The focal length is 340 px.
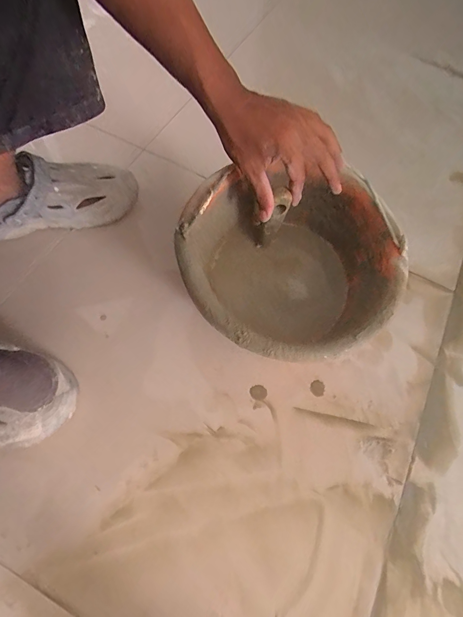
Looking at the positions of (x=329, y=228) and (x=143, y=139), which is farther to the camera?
(x=143, y=139)

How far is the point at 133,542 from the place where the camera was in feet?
1.238

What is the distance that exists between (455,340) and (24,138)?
66.3cm

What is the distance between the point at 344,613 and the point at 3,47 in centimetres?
70.2

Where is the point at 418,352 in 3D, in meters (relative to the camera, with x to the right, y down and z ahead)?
(0.276, 0.065, 0.499)

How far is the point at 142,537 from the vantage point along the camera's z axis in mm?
379

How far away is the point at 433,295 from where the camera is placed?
0.551 meters

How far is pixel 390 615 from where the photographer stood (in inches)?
14.30

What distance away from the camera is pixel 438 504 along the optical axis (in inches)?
16.31

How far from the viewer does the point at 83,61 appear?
0.428 meters

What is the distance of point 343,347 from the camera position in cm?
32.0

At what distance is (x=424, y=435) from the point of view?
449 millimetres

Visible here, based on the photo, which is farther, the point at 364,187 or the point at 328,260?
the point at 328,260

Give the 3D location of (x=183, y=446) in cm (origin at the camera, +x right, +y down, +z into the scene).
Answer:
(-6.0, 17.2, 42.2)

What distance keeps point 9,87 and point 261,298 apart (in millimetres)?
382

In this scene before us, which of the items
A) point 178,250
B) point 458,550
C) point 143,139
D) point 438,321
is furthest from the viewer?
point 143,139

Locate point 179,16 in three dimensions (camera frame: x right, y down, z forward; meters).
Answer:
(-0.048, -0.270, 0.313)

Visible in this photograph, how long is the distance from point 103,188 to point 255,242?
266 millimetres

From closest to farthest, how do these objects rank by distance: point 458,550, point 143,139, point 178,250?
1. point 178,250
2. point 458,550
3. point 143,139

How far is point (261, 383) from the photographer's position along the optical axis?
46.4 cm

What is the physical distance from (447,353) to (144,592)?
1.618 ft

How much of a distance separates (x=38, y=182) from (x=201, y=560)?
1.706 feet

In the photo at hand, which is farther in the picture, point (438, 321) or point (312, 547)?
point (438, 321)
